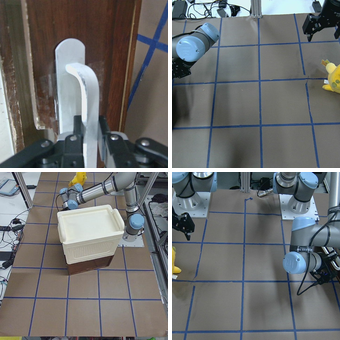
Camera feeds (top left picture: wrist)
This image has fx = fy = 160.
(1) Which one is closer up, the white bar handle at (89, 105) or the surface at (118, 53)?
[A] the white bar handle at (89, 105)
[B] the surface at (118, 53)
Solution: A
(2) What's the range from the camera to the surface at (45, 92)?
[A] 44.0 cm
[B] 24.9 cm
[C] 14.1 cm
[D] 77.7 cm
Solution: C
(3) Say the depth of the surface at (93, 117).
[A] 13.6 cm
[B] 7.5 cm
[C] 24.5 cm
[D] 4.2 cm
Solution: A
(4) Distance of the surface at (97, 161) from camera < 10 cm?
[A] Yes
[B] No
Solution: B
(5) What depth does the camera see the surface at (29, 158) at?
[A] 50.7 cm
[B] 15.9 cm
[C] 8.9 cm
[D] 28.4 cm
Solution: C
